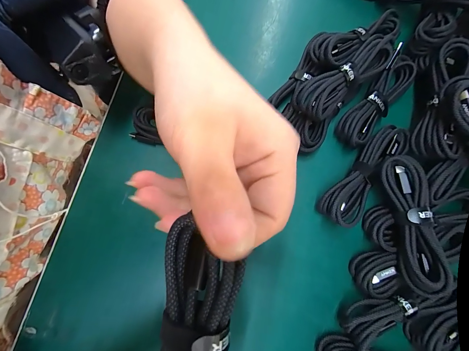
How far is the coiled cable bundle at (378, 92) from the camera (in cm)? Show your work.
Edge pixels: (409, 58), (343, 143)
Real size: about 10.6 cm
Size in the image = sqrt((409 - 343)^2 + (143 - 58)^2) = 108 px
Focal length: about 230 px
Distance from the camera = focal length * real size / size in the image = 230 * 10.6 / 108 = 22.6 cm
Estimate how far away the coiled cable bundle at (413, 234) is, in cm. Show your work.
Edge pixels: (395, 156), (434, 297)
Real size: about 12.3 cm
Size in the image = sqrt((434 - 395)^2 + (297 - 156)^2) = 146 px
Distance from the camera = focal length * real size / size in the image = 230 * 12.3 / 146 = 19.4 cm
